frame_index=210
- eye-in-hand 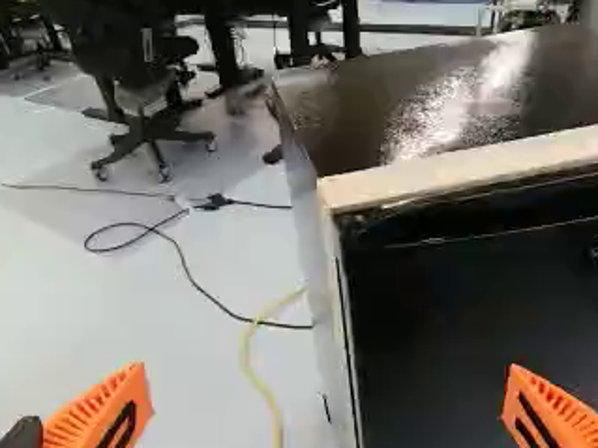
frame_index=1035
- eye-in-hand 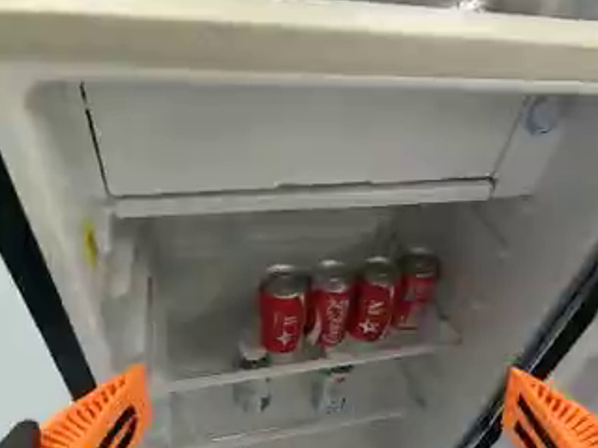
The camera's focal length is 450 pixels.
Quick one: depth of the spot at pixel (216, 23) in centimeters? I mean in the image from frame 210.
Around 345.3cm.
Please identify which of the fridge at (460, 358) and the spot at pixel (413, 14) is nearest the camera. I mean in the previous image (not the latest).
The fridge at (460, 358), it seems.
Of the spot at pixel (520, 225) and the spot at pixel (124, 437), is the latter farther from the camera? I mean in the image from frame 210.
no
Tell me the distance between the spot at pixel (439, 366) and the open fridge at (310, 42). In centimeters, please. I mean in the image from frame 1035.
~53.2cm
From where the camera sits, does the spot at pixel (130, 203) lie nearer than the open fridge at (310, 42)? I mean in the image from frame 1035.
no
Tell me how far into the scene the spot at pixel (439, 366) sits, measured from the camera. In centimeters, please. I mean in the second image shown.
Estimated at 62.2cm.
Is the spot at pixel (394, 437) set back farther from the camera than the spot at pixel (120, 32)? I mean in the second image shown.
yes
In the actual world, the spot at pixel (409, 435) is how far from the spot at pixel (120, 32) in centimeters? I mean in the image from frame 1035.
I get 73.4cm.
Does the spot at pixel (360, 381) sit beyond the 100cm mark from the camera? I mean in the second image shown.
no
